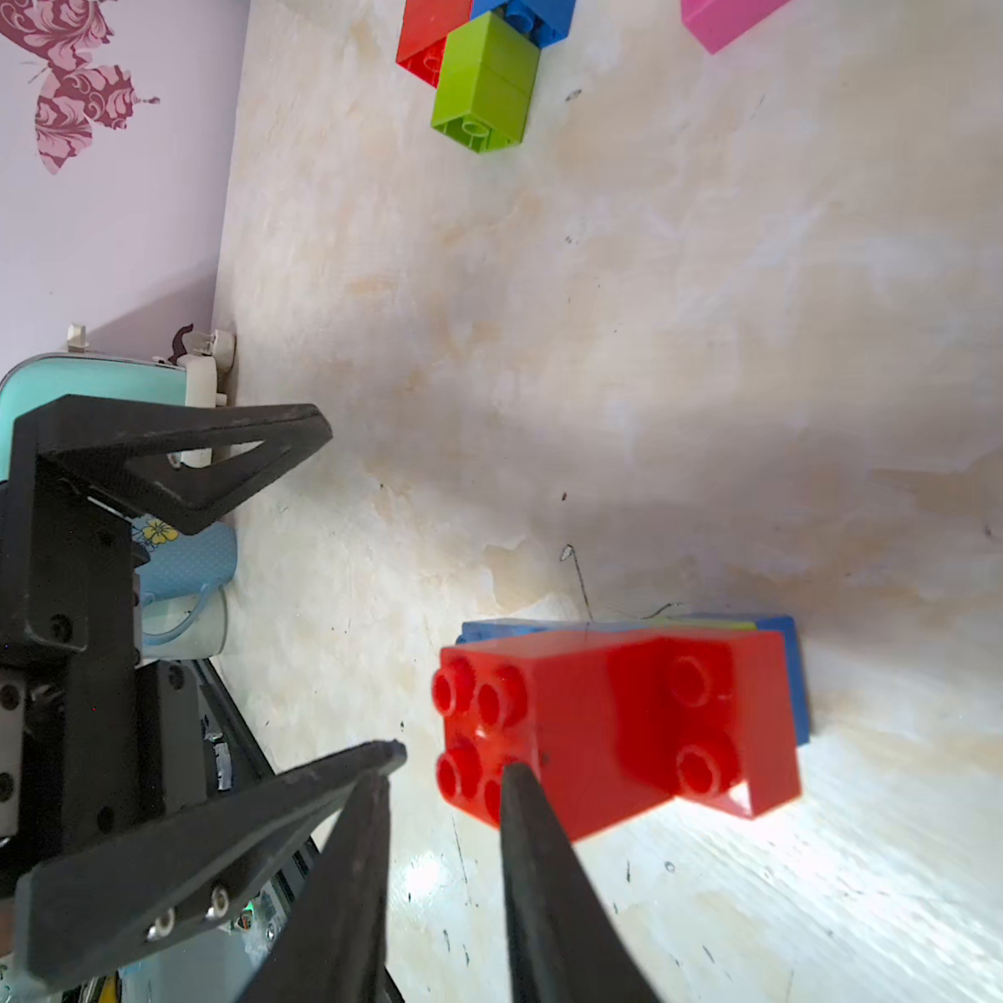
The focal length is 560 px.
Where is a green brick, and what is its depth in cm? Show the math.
Location: (489, 64)
Opposite edges: (439, 72), (532, 92)
Span in pixels = √((532 − 439)² + (92 − 72)²) = 95 px
Actual span ≈ 4.3 cm
Depth = focal length × actual span ÷ span in pixels = 560 × 4.3 ÷ 95 = 25.3 cm
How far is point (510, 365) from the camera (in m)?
0.259
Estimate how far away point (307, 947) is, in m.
0.061
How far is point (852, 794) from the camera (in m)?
0.146
